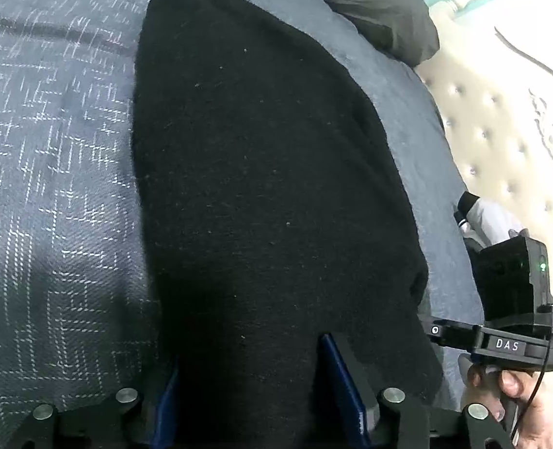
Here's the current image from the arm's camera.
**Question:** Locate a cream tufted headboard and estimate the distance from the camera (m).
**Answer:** (490, 131), 0.77 m

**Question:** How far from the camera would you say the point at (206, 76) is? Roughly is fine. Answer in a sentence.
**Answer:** The camera is separated from the point at (206, 76) by 0.14 m.

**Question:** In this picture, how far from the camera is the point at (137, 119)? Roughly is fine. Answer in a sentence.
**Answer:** The point at (137, 119) sits 0.12 m from the camera.

